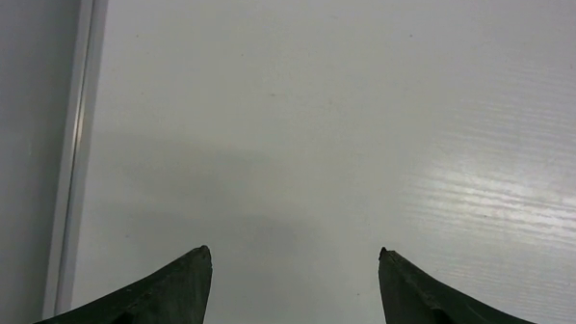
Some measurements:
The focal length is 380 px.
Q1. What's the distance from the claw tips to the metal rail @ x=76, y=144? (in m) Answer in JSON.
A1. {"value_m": 0.225}

